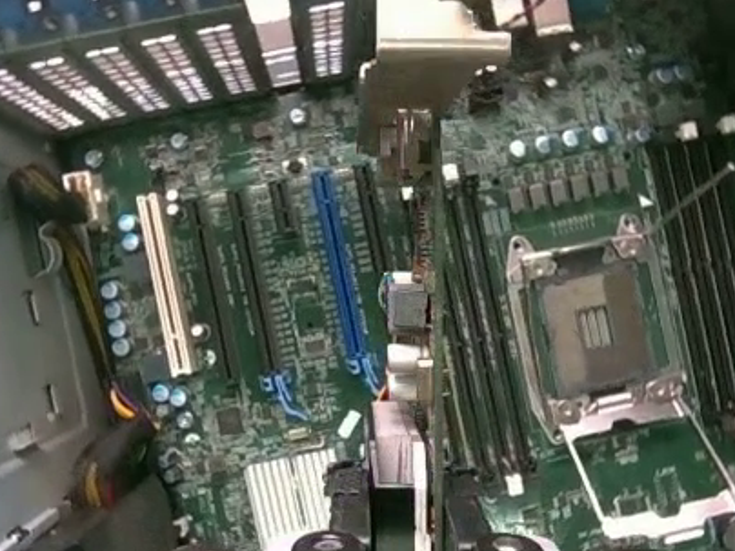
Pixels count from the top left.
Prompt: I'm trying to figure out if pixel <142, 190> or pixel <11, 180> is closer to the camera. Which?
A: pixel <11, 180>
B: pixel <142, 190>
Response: A

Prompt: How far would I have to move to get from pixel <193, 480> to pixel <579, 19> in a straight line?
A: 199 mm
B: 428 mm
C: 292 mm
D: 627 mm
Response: C

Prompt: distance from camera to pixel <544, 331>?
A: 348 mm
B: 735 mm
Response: A

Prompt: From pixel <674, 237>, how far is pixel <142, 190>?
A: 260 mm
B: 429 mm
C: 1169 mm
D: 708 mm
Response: A

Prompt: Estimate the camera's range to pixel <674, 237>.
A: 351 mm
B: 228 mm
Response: A

